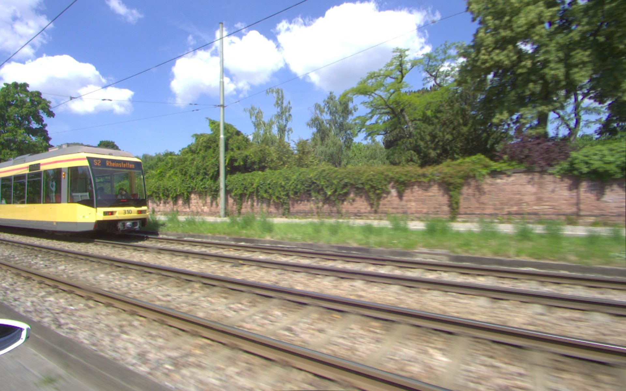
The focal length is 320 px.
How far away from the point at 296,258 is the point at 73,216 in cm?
878

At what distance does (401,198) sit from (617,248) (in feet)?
28.6

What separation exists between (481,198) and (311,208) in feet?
27.1

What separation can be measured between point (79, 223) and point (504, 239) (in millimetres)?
13443

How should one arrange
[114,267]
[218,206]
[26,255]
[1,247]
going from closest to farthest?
[114,267] → [26,255] → [1,247] → [218,206]

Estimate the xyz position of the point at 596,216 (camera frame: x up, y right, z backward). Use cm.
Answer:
(-52, 1017, -1148)

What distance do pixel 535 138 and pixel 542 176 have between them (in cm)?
150

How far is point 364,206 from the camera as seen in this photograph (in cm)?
1601

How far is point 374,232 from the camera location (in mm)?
9805

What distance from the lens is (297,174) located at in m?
17.7

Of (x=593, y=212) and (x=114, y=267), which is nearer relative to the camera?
(x=114, y=267)

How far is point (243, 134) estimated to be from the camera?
22.7m

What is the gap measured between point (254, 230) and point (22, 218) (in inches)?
433

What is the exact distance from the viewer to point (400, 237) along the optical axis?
29.7 feet

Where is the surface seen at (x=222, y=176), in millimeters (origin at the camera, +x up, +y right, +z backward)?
(1512, -5674, -19958)

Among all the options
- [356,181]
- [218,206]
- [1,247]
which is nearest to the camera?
[1,247]

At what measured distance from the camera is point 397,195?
1514 cm

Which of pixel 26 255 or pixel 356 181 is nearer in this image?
pixel 26 255

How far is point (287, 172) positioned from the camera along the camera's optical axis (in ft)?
59.8

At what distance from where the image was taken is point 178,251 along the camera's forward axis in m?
8.79

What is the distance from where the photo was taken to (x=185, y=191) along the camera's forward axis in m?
22.1

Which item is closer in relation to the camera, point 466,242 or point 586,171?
point 466,242

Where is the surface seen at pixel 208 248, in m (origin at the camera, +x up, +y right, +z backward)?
(-1.40, -3.24, -9.87)
